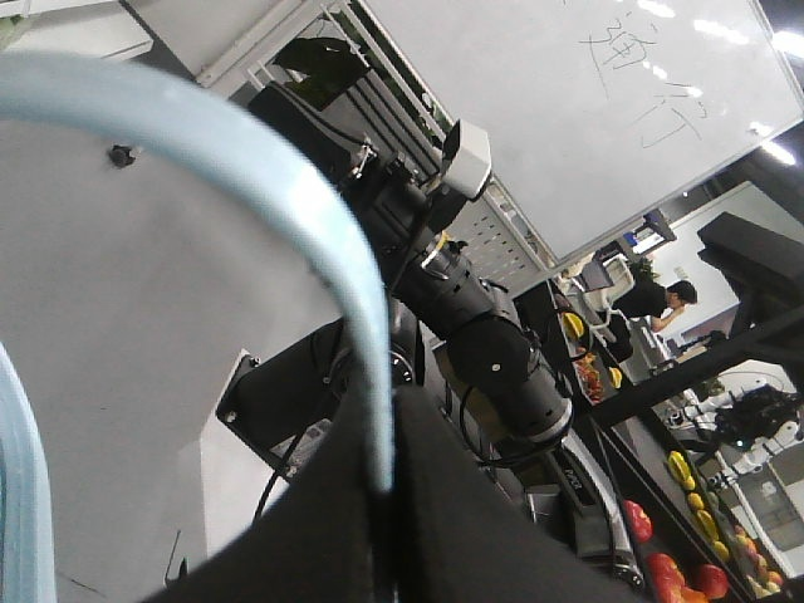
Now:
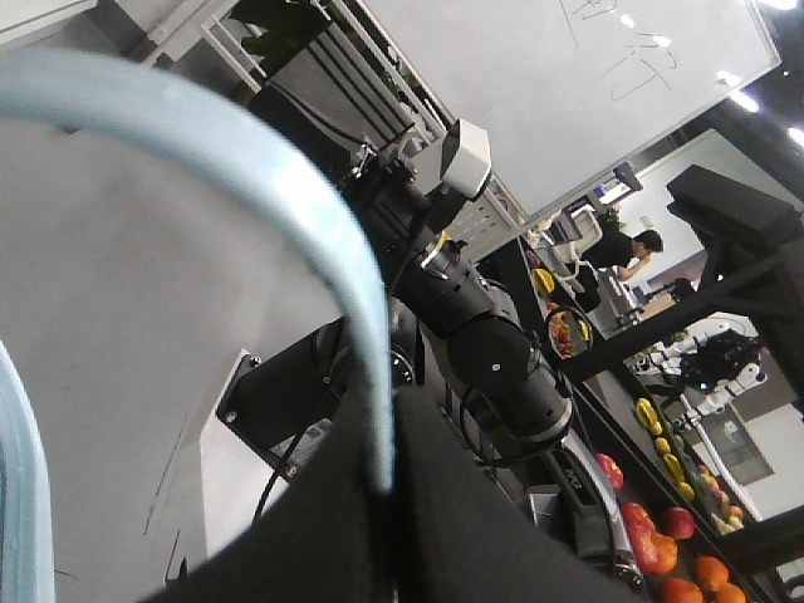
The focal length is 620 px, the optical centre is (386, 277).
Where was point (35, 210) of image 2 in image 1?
[83, 238]
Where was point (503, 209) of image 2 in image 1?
[531, 250]
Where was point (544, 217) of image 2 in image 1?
[574, 261]
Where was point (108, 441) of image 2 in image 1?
[138, 463]
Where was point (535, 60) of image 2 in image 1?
[566, 108]
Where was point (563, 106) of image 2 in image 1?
[593, 152]
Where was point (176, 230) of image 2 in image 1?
[213, 262]
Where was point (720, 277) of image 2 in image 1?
[752, 324]
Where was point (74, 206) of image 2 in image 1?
[119, 236]
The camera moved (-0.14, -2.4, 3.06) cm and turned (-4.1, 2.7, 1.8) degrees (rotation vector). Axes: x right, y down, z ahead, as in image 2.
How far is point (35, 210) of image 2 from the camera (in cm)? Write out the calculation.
Same point in image 1: (83, 238)
Lens distortion: small
Without the rotation = (83, 238) rotated by (4.1, -2.7, -1.8) degrees = (42, 202)
Shift in y = 202 - 210 = -8 px, too small to triangulate
Estimated depth: about 150.4 cm
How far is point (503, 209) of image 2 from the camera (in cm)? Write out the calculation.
Same point in image 1: (531, 250)
Lens distortion: small
Without the rotation = (531, 250) rotated by (4.1, -2.7, -1.8) degrees = (500, 202)
Shift in y = 202 - 209 = -7 px, too small to triangulate
Estimated depth: about 217.1 cm
